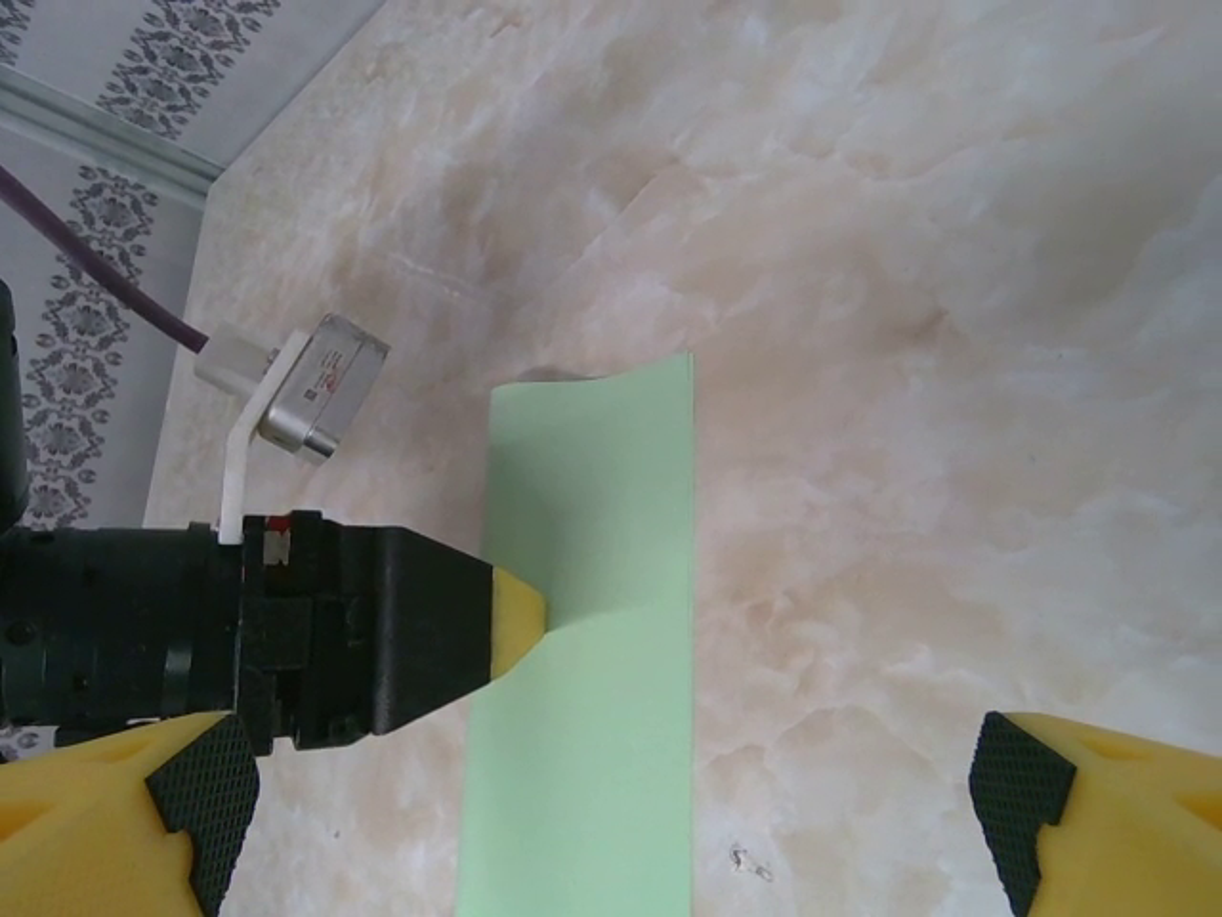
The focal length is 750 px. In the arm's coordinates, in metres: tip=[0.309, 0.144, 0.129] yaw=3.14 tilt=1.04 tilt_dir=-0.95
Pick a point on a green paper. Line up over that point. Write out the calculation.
Green paper: pixel (579, 744)
Going straight down, the gripper lands at: (971, 732)
Gap right in the picture ≈ -0.130 m
Gap up in the picture ≈ -0.004 m
Picture right, in the arm's axes = (cos(yaw), sin(yaw)) = (cos(3.14), sin(3.14)) = (-1.000, 0.002)
Picture up, in the arm's axes = (-sin(yaw), cos(yaw)) = (-0.002, -1.000)
Move = gap right × picture right + gap up × picture up = -0.130 × (-1.000, 0.002) + (-0.004) × (-0.002, -1.000) = (0.130, 0.004) m
Goal = tip + move = (0.309, 0.144) + (0.130, 0.004) = (0.439, 0.148) m
Distance to move = √(0.130² + 0.004²) = 0.130 m
Lined up to begin with (within 0.02 m)? 0.130 ≥ 0.02, so no
